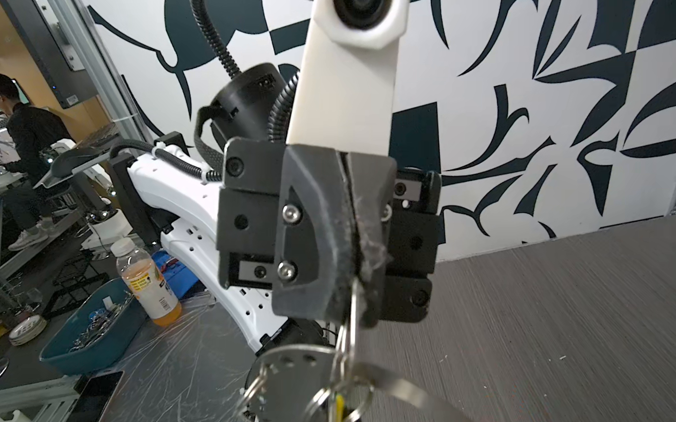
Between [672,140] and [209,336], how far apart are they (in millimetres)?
968

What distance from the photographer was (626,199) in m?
0.709

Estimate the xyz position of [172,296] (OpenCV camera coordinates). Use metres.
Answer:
(-0.372, 0.181, 0.732)

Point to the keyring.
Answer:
[367,402]

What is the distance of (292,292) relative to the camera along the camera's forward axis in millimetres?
123

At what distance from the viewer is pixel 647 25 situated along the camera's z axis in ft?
1.868

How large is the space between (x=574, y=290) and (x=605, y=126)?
302 mm

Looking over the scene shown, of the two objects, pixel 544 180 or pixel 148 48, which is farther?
pixel 544 180

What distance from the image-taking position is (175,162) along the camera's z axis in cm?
38.4

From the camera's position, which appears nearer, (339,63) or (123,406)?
(339,63)

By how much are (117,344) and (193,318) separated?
14.9 centimetres

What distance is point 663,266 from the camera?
562 millimetres

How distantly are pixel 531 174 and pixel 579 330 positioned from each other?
0.303 meters

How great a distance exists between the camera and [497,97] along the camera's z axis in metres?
0.619

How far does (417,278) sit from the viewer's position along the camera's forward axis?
0.150 m

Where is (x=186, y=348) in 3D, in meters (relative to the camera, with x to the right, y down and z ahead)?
(-0.306, 0.261, 0.651)

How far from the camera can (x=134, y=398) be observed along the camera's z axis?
57.7cm

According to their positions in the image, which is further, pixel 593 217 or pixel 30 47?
pixel 593 217
